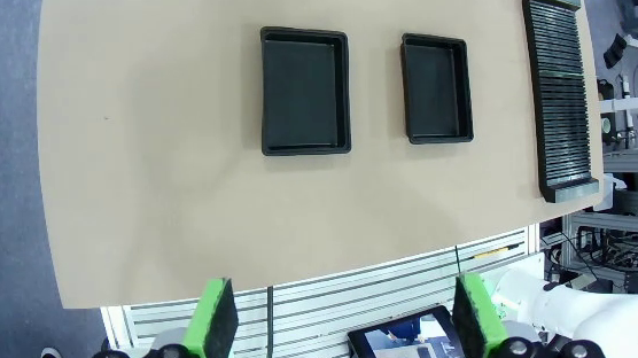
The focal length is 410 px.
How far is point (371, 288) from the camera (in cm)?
83.4
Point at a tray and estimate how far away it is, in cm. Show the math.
Position in the image: (304, 61)
Endpoints: (265, 91), (348, 90)
Size in pixels = √((348 - 265)² + (91 - 90)²) = 83 px
True size ≈ 12.9 cm
Depth = focal length · true size / size in pixels = 410 · 12.9 / 83 = 63.7 cm
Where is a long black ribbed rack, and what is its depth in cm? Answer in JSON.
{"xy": [549, 9], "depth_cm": 82.9}
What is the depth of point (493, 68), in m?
0.79
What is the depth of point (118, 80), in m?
0.53
